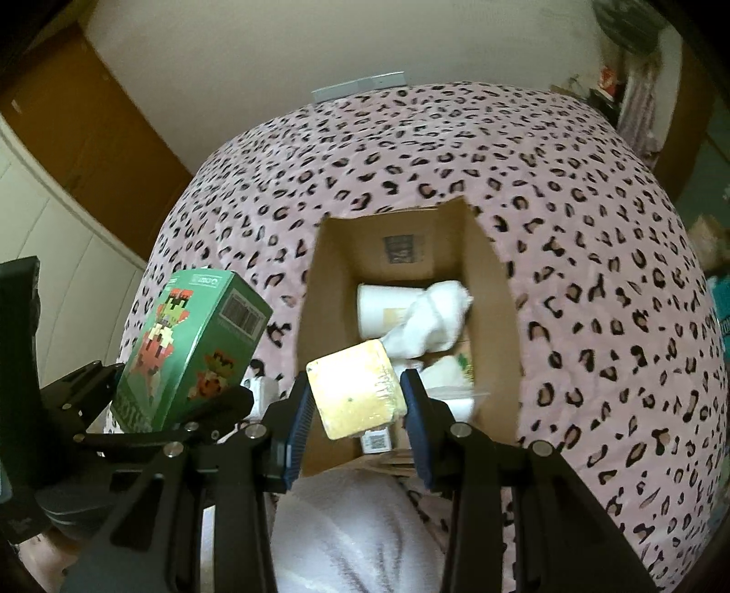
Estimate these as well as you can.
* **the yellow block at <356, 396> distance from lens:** 10 centimetres
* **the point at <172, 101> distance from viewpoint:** 117 centimetres
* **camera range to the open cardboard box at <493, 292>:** 23 centimetres
